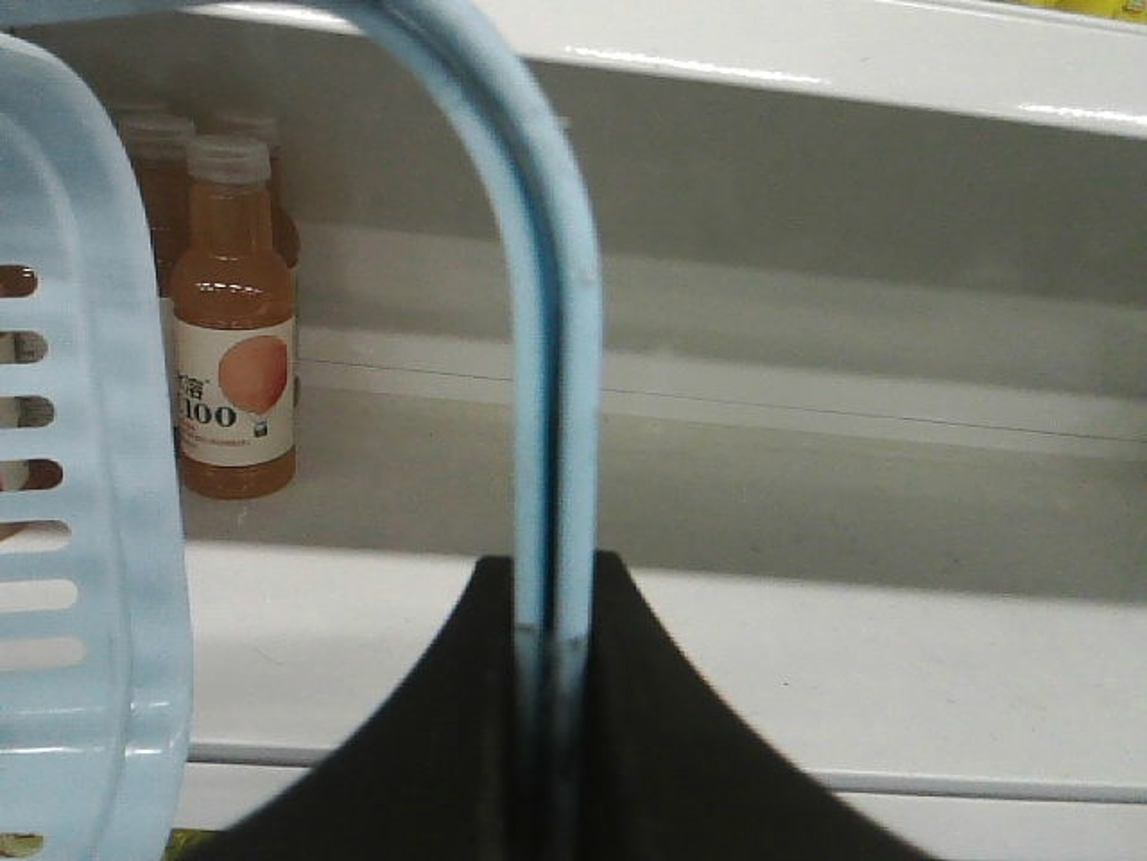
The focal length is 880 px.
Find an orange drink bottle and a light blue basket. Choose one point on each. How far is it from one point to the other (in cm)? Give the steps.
Orange drink bottle: at (235, 323), depth: about 44.5 cm
Light blue basket: at (81, 521), depth: about 21.8 cm
Gap in the image plane: about 7.9 cm
Depth gap = 44.5 - 21.8 = 22.7 cm
Straight-line distance = sqrt(gap in the image plane^2 + depth gap^2) = sqrt(7.9^2 + 22.7^2) = 24.0 cm
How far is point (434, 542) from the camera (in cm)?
47.5
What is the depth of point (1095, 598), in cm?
50.9
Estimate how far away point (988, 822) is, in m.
0.372
